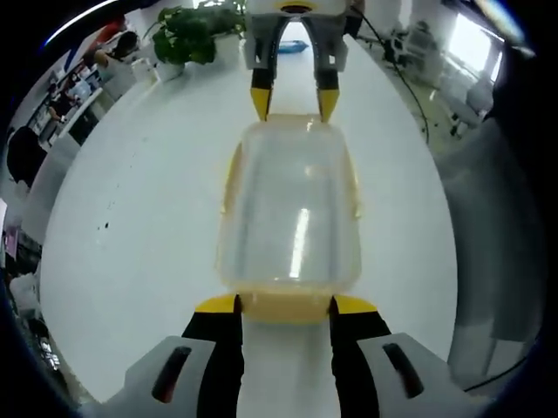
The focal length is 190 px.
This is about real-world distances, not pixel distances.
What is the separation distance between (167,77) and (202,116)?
0.417 metres

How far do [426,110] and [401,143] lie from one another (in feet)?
7.771

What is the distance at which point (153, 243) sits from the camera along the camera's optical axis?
0.688 feet

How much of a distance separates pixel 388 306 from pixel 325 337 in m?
0.080

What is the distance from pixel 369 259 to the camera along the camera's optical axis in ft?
0.635

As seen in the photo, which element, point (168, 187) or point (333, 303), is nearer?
point (333, 303)

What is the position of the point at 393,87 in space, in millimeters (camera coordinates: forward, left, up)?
(374, -314, 349)

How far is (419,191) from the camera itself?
0.229 metres

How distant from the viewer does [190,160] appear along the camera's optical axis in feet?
0.878

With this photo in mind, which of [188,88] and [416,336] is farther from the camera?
[188,88]

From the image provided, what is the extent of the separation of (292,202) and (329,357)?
18.0 centimetres

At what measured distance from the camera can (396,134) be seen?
281mm

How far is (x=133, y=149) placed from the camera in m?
0.304

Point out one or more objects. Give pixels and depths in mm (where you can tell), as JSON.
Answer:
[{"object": "yellow end latch", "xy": [284, 306], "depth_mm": 108}, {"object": "plant", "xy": [185, 37]}, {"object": "white table", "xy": [131, 226], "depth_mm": 222}, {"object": "clear container", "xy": [289, 213]}]

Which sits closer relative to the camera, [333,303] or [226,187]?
[333,303]

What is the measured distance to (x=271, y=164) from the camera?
22.0 cm

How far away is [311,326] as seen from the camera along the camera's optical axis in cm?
16.5

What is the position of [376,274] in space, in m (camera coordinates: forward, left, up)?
(0.185, -0.106, -0.076)
